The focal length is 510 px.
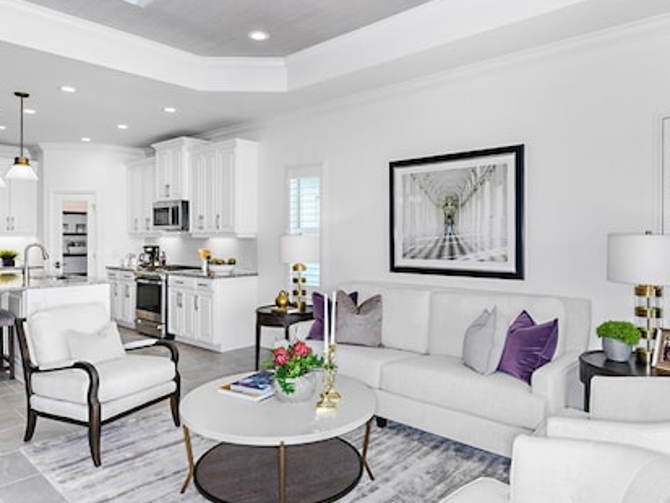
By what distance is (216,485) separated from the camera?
2531 mm

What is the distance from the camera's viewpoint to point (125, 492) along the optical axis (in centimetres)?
281

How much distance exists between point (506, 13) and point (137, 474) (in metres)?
3.66

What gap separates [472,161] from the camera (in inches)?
167

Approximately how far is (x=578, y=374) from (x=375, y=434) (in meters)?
1.40

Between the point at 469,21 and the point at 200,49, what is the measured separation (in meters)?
2.35

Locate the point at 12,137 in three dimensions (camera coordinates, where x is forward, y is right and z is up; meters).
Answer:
(7.14, -4.57, 1.63)

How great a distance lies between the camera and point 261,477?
2640 millimetres

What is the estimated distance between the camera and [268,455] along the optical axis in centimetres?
292

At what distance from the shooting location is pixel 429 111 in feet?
14.9

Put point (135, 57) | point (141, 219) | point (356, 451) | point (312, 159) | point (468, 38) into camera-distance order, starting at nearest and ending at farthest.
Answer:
1. point (356, 451)
2. point (468, 38)
3. point (135, 57)
4. point (312, 159)
5. point (141, 219)

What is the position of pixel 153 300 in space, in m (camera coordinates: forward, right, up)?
(6.83, -2.42, -0.65)

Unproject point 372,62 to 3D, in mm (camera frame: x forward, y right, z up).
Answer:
(4104, 300, 1531)

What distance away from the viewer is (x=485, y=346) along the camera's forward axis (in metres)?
3.38

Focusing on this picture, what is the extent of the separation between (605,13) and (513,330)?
82.1 inches

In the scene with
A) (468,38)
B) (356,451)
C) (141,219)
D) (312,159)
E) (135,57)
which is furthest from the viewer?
(141,219)

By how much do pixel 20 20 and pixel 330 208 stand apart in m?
3.09

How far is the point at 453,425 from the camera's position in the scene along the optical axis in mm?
3323

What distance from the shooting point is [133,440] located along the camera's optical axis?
3.50m

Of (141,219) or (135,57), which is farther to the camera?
(141,219)

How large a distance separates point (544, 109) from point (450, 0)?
108 centimetres

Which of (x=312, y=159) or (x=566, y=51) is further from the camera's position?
(x=312, y=159)

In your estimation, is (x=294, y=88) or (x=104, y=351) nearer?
(x=104, y=351)
